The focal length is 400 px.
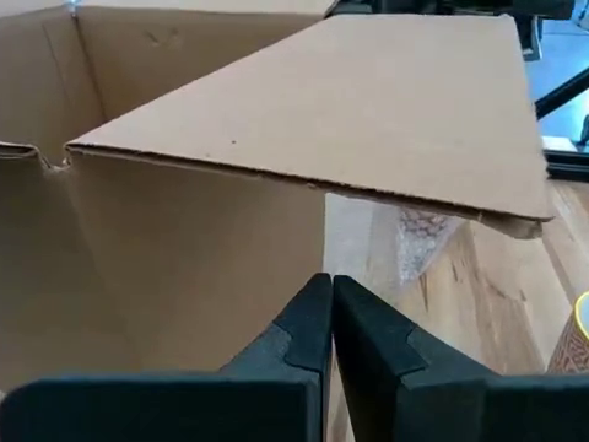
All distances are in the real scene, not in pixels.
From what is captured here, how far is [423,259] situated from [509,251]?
0.115m

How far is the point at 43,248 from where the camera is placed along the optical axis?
0.144m

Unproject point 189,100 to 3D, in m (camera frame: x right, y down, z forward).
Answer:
(-0.036, -0.041, 0.136)

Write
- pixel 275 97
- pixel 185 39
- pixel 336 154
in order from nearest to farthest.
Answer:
pixel 336 154, pixel 275 97, pixel 185 39

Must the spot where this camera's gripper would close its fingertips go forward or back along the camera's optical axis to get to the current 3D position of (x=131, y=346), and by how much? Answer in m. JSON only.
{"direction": "forward", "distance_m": 0.059}

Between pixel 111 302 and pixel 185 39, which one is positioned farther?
pixel 185 39

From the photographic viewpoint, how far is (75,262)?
14.3 cm

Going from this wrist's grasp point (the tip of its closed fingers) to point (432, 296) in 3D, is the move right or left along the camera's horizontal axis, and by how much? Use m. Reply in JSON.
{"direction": "right", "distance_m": 0.147}

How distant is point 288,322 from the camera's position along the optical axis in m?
0.074

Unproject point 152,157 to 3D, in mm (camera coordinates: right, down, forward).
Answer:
(-37, -17, 105)

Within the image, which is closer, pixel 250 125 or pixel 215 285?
pixel 250 125

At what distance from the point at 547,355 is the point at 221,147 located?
0.417 metres

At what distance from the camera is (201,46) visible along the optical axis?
32.0 cm

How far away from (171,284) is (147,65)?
0.833ft

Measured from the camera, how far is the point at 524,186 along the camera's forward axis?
8.0cm

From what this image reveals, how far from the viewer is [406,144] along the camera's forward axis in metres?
0.098

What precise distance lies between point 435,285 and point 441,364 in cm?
43.4

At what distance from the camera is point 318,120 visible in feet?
0.373

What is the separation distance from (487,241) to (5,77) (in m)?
0.546

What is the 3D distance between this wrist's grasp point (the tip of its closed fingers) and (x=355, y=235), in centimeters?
43.8

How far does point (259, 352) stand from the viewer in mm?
63

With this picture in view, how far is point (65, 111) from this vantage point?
36.5 cm

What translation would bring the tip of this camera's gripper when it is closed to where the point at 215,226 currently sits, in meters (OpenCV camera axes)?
(-0.048, -0.017, 0.076)

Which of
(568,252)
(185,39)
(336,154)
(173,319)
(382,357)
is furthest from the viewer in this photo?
(568,252)

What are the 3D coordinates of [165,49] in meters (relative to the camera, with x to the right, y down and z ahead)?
(-0.109, -0.144, 0.335)

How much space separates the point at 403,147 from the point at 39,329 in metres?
0.188

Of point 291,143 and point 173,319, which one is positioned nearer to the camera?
point 291,143
